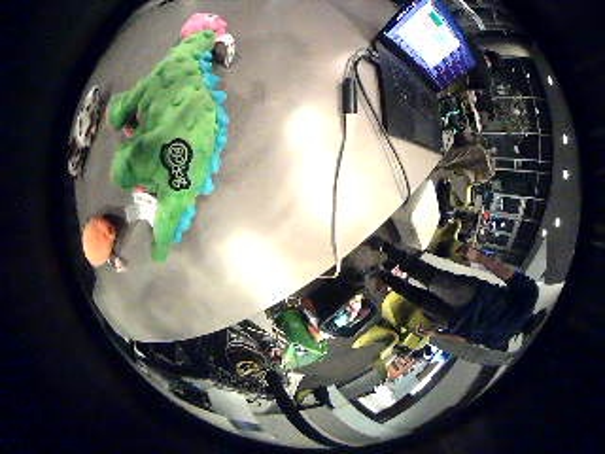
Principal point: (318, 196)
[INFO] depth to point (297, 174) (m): 0.182
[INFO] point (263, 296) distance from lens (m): 0.168
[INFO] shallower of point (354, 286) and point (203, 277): point (203, 277)
